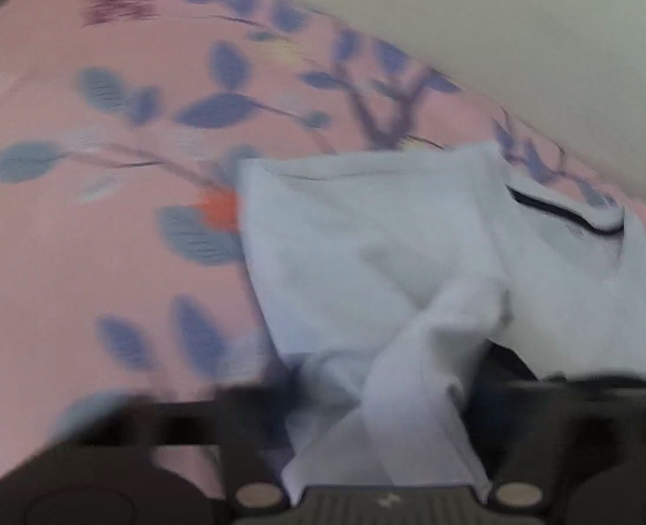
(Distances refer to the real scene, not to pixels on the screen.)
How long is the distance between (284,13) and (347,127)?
0.096m

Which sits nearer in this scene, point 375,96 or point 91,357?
point 91,357

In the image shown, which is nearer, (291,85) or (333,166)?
(333,166)

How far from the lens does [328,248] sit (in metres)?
0.199

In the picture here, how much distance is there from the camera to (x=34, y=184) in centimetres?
17.0

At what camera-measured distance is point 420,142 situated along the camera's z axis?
12.15 inches

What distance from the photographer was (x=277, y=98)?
0.260 meters

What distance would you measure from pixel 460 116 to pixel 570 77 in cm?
9.5

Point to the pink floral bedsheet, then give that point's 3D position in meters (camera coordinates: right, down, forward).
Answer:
(53, 239), at (-0.119, -0.010, 0.166)

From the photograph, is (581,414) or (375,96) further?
(375,96)

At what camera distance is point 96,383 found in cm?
16.4

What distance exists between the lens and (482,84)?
0.977 ft

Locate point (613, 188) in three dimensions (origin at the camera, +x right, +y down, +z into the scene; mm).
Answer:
(276, -73, 352)

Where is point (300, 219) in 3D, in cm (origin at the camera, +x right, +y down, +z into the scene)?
(-1.1, -2.0, 20.4)

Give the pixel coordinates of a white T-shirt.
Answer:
(378,233)

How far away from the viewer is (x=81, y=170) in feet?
0.590

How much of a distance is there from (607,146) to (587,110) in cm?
4.9

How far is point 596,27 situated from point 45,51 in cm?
38.2

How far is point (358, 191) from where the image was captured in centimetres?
22.5
